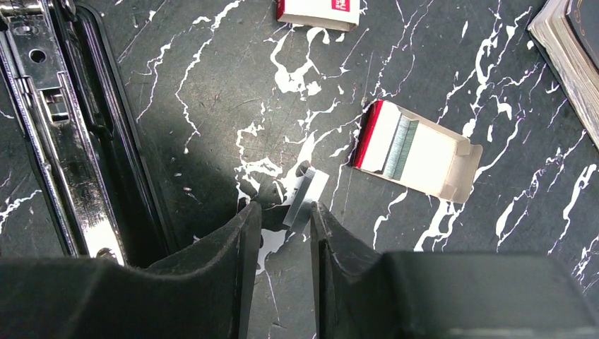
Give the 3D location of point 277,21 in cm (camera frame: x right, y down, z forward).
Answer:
(-1.1, -7.3, 14.7)

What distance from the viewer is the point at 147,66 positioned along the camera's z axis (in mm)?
131

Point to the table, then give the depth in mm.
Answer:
[212,85], 141 mm

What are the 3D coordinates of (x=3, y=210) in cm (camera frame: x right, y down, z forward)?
(-11.7, 1.5, 12.0)

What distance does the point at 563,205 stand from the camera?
0.782 feet

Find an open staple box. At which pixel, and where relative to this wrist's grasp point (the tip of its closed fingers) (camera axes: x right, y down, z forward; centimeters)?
[413,152], offset (7.3, -2.9, 2.7)

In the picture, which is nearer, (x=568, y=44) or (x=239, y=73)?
(x=239, y=73)

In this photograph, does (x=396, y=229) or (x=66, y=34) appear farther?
(x=396, y=229)

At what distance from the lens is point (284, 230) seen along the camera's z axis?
161mm

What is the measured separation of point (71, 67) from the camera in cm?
9.9

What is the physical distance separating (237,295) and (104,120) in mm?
84

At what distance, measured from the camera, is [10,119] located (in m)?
0.12

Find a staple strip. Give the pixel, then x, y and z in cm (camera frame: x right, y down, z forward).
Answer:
(304, 198), at (0.2, 1.3, 15.7)

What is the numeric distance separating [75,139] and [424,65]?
175 mm

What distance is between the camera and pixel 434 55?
0.18m

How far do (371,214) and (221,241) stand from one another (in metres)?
0.11

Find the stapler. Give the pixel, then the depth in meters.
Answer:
(56, 134), 0.100 meters

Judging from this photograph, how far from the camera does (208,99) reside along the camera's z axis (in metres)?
0.14

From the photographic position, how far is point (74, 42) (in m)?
0.10

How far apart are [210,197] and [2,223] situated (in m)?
0.08

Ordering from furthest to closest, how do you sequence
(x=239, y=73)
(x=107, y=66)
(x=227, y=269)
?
(x=239, y=73), (x=107, y=66), (x=227, y=269)
